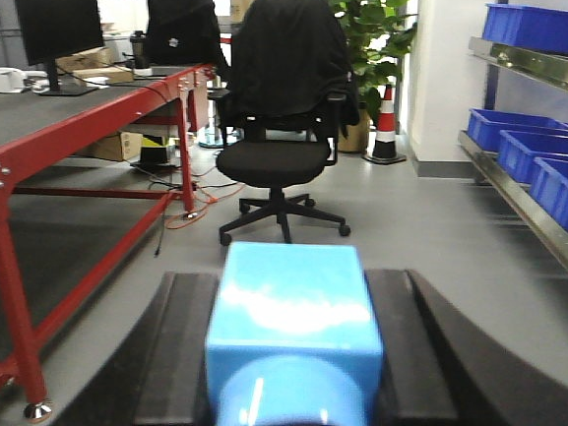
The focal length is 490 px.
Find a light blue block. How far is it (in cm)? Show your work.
Pixel: (295, 324)
Endpoints: (207, 334), (381, 334)
Size in the image = 381 − 207 = 174 px
Actual size ≈ 3.0 cm
Distance = focal length × actual size / size in the image = 490 × 3.0 / 174 = 8.4 cm
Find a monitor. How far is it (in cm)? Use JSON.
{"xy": [55, 14], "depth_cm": 177.4}
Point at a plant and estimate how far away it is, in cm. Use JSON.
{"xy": [367, 3], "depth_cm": 302.4}
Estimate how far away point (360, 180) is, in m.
2.92
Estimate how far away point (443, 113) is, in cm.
276.1
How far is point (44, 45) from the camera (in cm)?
173.1
